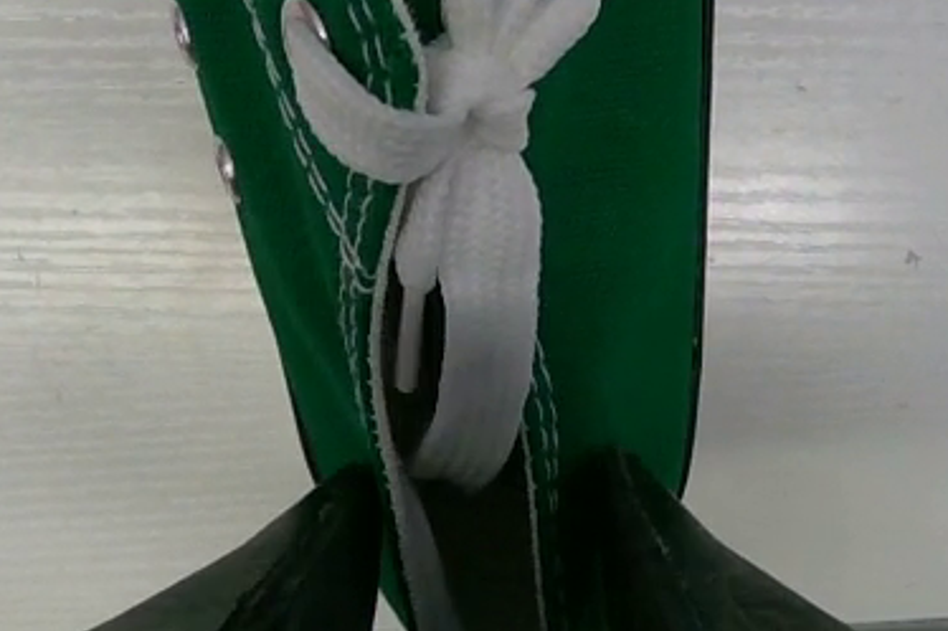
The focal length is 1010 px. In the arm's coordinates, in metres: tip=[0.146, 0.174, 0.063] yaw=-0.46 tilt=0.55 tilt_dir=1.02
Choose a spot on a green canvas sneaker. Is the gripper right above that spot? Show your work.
Green canvas sneaker: pixel (470, 44)
Spot straight below the gripper: (489, 483)
Error right in the picture ≈ 0.000 m
Error up in the picture ≈ 0.064 m
Picture right, in the arm's axes = (cos(yaw), sin(yaw)) = (cos(-0.46), sin(-0.46)) = (0.896, -0.444)
Picture up, in the arm's axes = (-sin(yaw), cos(yaw)) = (0.444, 0.896)
Move = error right * picture right + error up * picture up = 0.000 * (0.896, -0.444) + 0.064 * (0.444, 0.896) = (0.028, 0.057) m
Goal = tip + move = (0.146, 0.174) + (0.028, 0.057) = (0.174, 0.231) m
Length of the move = sqrt(0.028^2 + 0.057^2) = 0.064 m
Lined up (within 0.02 m)? 0.064 >= 0.02, so no
